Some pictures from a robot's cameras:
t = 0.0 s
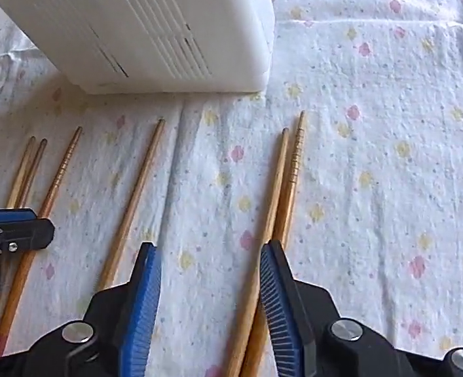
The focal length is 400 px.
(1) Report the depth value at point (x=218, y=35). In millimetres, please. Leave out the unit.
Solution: 186
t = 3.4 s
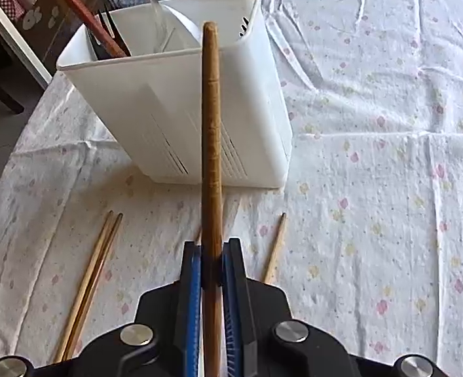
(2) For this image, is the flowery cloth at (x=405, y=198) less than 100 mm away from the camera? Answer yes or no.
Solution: No.
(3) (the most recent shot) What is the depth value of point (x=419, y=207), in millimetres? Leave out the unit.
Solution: 299
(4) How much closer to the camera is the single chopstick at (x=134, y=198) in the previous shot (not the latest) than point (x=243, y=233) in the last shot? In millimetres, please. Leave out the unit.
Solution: 106
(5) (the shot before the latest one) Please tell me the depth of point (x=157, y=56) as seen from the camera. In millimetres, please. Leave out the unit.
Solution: 211
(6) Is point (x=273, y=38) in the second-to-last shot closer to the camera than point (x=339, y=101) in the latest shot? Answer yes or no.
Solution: Yes.
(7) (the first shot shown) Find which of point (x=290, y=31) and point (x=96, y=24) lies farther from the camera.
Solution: point (x=290, y=31)
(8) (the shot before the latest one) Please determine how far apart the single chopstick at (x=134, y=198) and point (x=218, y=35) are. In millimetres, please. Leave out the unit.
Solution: 102
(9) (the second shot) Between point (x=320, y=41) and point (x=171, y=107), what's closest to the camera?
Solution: point (x=171, y=107)
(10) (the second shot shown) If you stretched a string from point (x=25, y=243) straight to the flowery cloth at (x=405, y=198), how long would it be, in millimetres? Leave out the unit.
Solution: 376
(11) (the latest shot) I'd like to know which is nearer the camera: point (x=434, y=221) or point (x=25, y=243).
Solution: point (x=434, y=221)
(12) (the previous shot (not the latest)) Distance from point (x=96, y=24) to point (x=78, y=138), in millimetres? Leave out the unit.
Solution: 92
